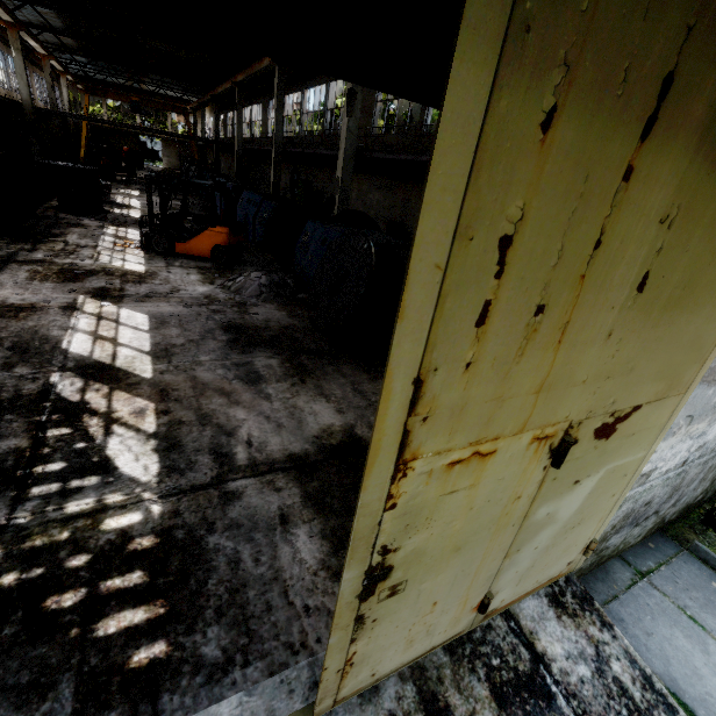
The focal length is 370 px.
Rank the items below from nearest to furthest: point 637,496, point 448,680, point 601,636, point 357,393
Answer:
point 448,680, point 601,636, point 637,496, point 357,393

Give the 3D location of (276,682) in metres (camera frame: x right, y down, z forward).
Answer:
(-0.55, 2.20, 2.48)

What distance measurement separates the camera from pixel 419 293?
3.81ft

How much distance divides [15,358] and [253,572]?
16.6 ft

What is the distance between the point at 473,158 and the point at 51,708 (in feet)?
11.9

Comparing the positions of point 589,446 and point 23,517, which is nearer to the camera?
point 589,446

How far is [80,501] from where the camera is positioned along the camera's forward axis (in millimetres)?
3491

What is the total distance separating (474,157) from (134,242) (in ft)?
46.9

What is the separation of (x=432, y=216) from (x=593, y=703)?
151 inches

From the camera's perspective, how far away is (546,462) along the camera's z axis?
217 cm

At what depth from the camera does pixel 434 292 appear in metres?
1.19

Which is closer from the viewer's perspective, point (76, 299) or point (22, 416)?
point (22, 416)

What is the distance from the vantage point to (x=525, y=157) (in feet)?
3.66

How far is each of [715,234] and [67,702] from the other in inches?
177

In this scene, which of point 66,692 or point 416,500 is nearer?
point 416,500

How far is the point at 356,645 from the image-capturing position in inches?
83.3

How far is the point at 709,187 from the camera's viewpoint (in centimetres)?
164

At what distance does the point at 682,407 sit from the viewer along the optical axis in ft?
9.40

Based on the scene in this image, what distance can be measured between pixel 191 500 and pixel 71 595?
1109 millimetres

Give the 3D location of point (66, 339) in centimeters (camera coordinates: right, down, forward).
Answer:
(-482, -29, 616)

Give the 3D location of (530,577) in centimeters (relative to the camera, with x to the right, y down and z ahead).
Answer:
(144, 183, 307)

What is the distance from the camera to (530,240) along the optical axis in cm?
128

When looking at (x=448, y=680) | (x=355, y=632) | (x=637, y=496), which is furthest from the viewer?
(x=637, y=496)
